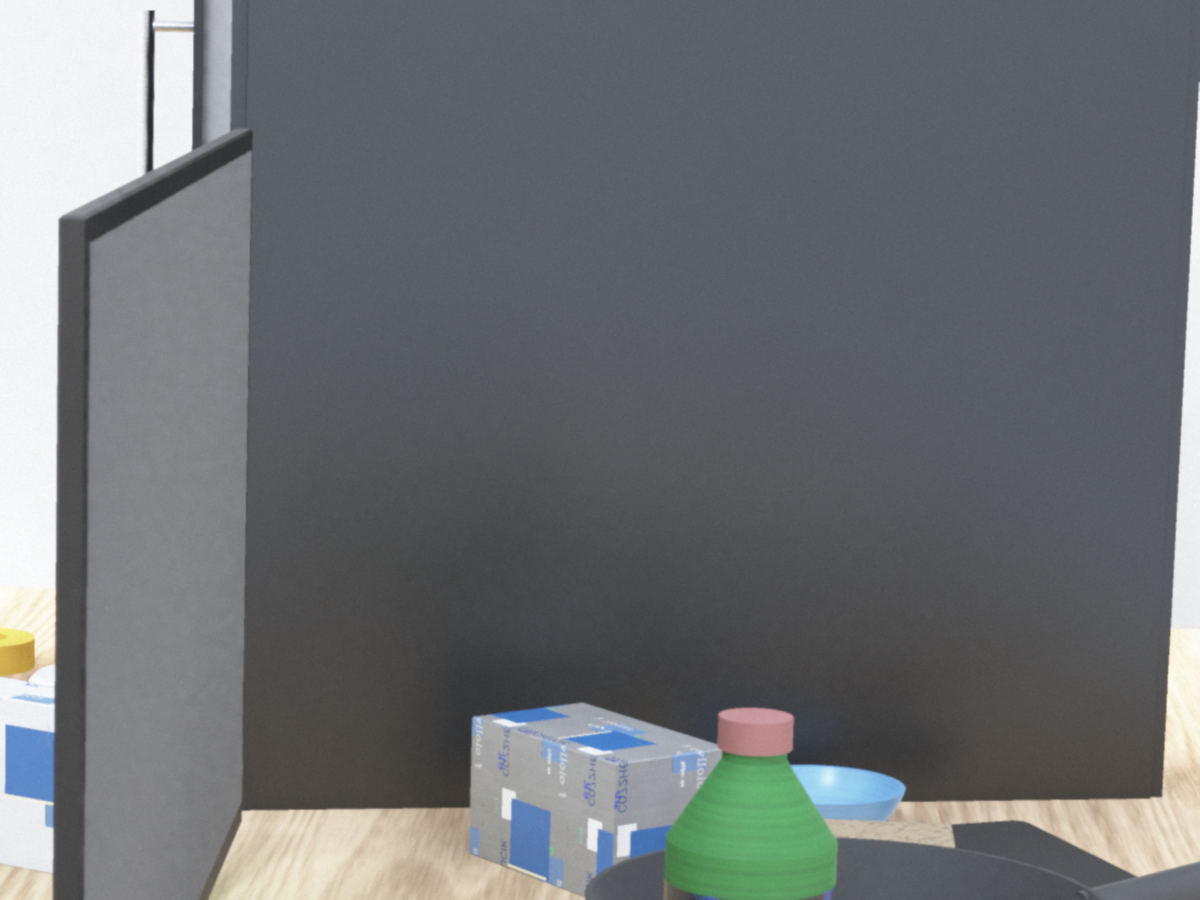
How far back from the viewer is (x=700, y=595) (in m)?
1.98

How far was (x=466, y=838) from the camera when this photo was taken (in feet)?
6.27

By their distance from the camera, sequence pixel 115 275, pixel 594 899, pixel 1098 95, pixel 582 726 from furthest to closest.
1. pixel 1098 95
2. pixel 582 726
3. pixel 594 899
4. pixel 115 275

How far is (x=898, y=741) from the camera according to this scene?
79.31 inches

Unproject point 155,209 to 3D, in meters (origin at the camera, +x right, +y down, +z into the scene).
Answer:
(-0.153, -0.083, 1.250)

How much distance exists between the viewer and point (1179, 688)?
2.35m

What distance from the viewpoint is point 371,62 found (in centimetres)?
191.0

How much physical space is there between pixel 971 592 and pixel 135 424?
878 mm

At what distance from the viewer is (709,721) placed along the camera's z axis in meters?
1.99

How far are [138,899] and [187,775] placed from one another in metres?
0.14

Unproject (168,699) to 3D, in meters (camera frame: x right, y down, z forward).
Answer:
(-0.158, 0.092, 1.330)

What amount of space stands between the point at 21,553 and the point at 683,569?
5.31 meters

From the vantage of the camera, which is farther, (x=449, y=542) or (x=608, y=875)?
(x=449, y=542)

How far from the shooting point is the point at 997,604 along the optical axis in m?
2.01

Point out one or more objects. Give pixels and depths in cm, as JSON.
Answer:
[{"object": "bottle", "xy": [751, 822], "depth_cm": 142.9}]

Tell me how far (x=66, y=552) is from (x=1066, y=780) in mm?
1038

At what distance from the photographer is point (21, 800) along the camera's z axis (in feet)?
5.96

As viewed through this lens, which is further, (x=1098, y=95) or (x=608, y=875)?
(x=1098, y=95)
